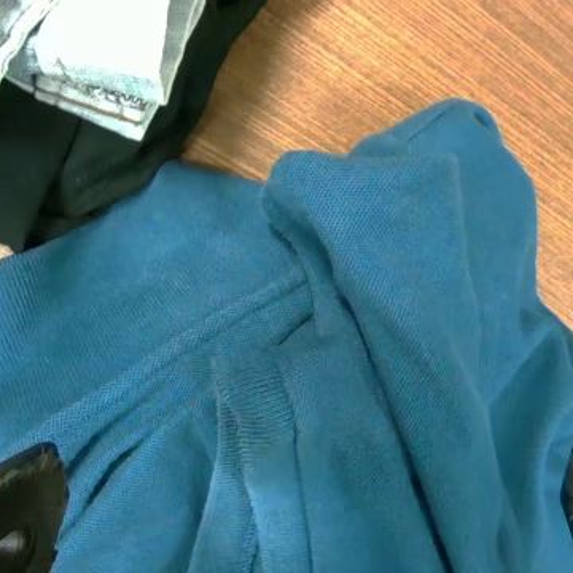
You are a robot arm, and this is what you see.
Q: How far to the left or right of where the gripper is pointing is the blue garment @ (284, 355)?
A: 11mm to the left
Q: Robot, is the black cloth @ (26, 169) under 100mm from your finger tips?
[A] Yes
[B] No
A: B
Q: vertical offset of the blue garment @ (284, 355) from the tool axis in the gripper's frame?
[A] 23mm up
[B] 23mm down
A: B
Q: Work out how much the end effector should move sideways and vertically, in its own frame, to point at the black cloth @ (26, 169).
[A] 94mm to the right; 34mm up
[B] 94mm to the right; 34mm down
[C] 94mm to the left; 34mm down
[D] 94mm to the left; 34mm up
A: D
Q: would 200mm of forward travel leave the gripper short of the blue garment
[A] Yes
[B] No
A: B
